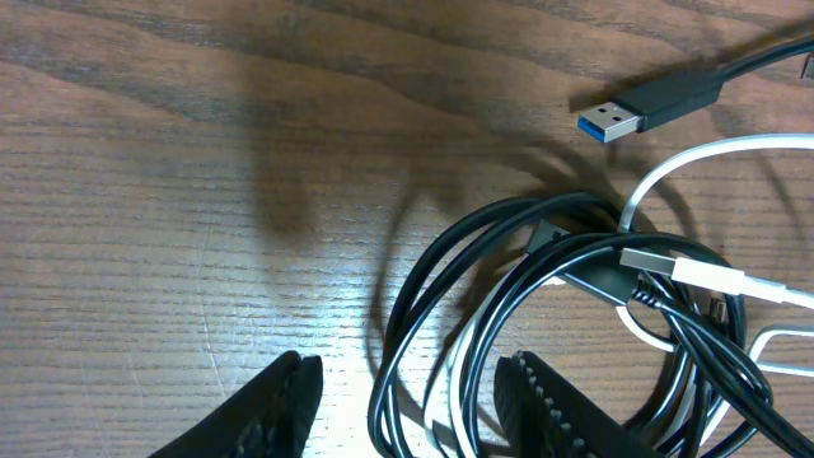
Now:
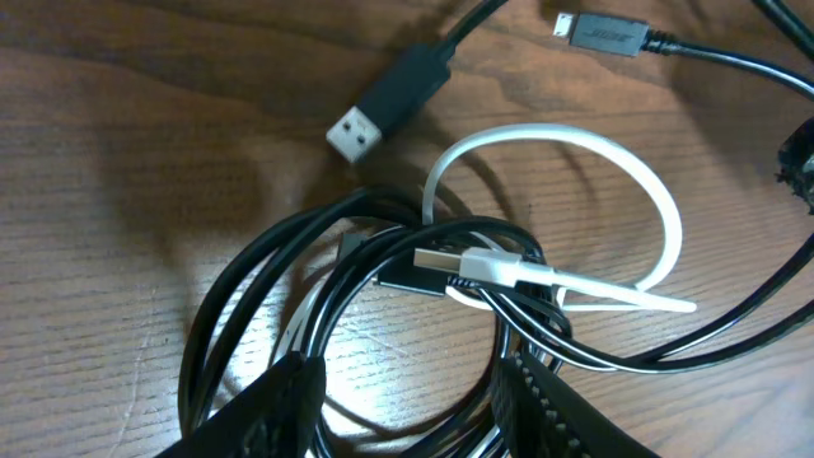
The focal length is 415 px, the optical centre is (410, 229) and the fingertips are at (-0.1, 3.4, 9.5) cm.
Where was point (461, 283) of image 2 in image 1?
[645, 299]
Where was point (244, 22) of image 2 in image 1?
[479, 46]
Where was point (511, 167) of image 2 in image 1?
[709, 203]
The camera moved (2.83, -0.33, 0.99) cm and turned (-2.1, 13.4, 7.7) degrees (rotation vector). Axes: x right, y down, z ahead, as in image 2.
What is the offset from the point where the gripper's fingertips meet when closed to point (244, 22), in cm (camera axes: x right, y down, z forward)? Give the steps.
Match in image 1: (479, 46)
Lens distortion: small
Without the rotation = (479, 46) rotated by (2.1, -13.4, -7.7) degrees = (355, 27)
Parallax in x = 355 - 244 = 111 px
Pixels from centre = 355 - 410 = -55 px
Depth = (focal length * move right - pixels from centre * move ahead) / parallax = (415 * 2.83 - (-55) * 0.99) / 111 = (1174.45 - (-54.45)) / 111 = 1228.9 / 111 = 11.1 cm
Right of the camera = (x - centre x) * depth / focal length = (244 - 410) * 11.1 / 415 = -4.4 cm
Down from the camera = (y - centre y) * depth / focal length = (22 - 229) * 11.1 / 415 = -5.5 cm
Offset = (right, down, depth) - fingertips = (-4.4, -5.5, 11.1) - (-0.1, 3.4, 9.5) = (-4.3, -8.9, 1.6) cm
Between the fingers? no
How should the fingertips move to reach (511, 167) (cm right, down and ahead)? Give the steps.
Match in image 1: (709, 203)
Lens distortion: small
Without the rotation = (709, 203) rotated by (2.1, -13.4, -7.7) degrees = (576, 163)
Parallax in x = 576 - 511 = 65 px
Pixels from centre = 576 - 410 = 166 px
Depth = (focal length * move right - pixels from centre * move ahead) / parallax = (415 * 2.83 - 166 * 0.99) / 65 = (1174.45 - 164.34) / 65 = 1010.11 / 65 = 15.5 cm
Right of the camera = (x - centre x) * depth / focal length = (511 - 410) * 15.5 / 415 = 3.8 cm
Down from the camera = (y - centre y) * depth / focal length = (167 - 229) * 15.5 / 415 = -2.3 cm
Offset = (right, down, depth) - fingertips = (3.8, -2.3, 15.5) - (-0.1, 3.4, 9.5) = (3.9, -5.7, 6.0) cm
Between the fingers? no
